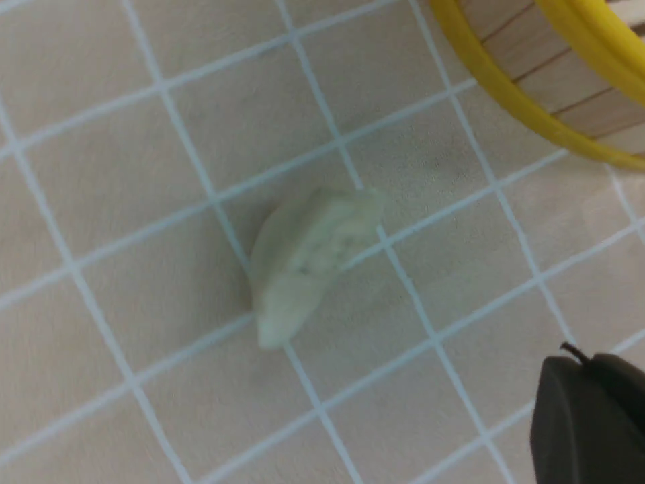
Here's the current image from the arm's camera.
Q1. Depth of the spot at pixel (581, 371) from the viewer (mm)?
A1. 103 mm or so.

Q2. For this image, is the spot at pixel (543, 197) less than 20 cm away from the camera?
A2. Nope.

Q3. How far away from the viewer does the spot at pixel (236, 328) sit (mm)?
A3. Depth: 211 mm.

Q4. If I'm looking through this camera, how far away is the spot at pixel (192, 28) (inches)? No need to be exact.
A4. It's roughly 8 in from the lens.

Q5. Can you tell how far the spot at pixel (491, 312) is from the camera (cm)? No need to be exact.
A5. That's 23 cm.

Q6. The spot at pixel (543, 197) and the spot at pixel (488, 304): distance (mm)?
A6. It's about 49 mm.

